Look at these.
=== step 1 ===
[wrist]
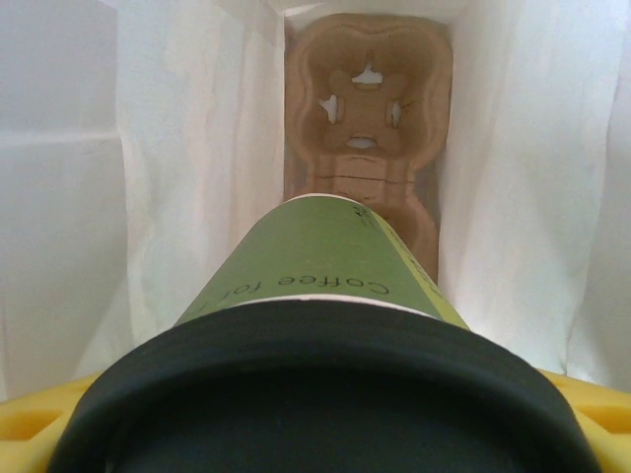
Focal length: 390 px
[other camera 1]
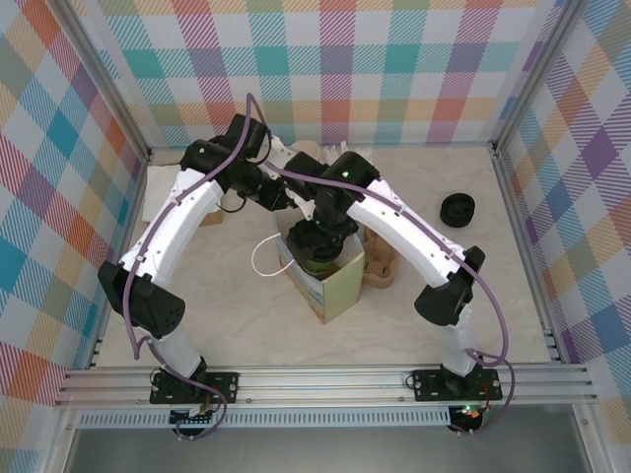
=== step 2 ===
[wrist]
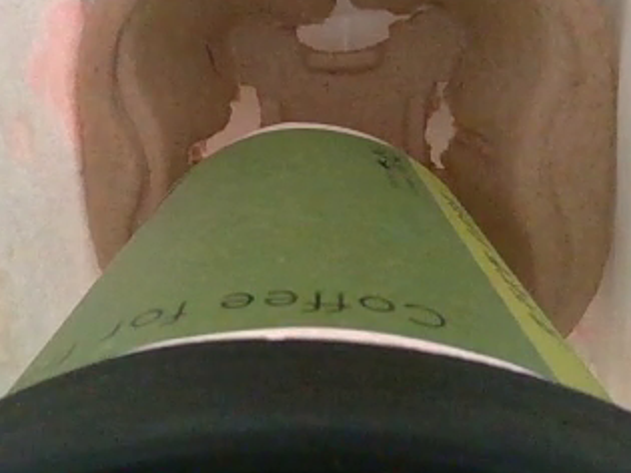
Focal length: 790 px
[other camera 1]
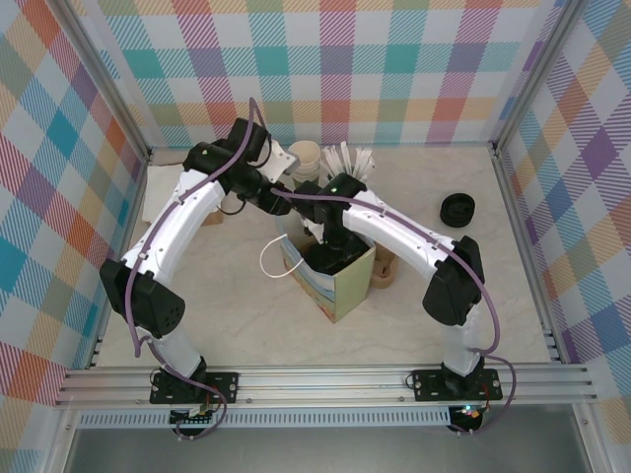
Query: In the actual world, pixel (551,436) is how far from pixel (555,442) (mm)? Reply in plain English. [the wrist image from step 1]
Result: My estimate is 1 mm.
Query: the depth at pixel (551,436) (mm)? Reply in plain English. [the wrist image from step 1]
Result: Maybe 61 mm.
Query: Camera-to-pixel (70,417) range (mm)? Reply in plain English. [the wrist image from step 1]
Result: 68 mm from the camera.
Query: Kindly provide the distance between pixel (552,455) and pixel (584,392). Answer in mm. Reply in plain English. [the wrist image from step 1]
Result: Roughly 18 mm in a straight line.
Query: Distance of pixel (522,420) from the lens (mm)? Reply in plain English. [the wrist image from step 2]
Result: Roughly 56 mm from the viewpoint.
